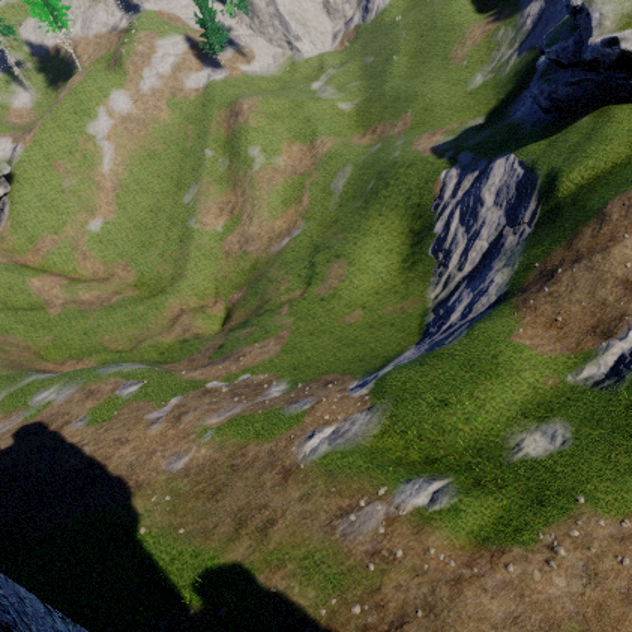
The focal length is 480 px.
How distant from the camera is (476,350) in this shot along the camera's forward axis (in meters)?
23.6

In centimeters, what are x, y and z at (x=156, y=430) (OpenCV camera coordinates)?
(-908, 685, 2887)

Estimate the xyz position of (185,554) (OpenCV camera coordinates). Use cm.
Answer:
(-547, 1023, 2018)

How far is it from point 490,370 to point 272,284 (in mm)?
28558

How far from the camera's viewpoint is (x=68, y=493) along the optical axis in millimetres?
26322

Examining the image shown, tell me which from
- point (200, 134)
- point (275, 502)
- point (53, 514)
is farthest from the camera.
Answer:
point (200, 134)

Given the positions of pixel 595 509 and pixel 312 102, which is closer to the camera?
pixel 595 509

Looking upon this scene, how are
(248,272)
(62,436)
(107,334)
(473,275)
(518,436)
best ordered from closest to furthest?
(518,436), (62,436), (473,275), (107,334), (248,272)

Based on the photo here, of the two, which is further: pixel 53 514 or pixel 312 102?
pixel 312 102

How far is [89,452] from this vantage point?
29.0 meters

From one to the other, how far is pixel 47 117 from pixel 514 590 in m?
74.5

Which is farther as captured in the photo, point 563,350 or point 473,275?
point 473,275

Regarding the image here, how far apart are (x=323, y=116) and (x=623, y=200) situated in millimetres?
44488

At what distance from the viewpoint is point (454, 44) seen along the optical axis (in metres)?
58.4

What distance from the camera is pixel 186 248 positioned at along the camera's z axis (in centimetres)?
5731

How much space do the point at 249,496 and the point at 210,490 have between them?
8.24 ft

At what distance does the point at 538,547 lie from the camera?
14.1 m

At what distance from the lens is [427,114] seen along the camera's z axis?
5346 cm

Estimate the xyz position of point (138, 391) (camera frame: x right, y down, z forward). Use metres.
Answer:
(-11.56, 5.28, 33.56)

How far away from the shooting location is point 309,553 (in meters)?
17.6

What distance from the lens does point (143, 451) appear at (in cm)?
2758

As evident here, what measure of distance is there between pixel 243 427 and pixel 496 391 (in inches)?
542

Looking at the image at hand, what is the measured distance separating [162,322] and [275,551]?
1415 inches
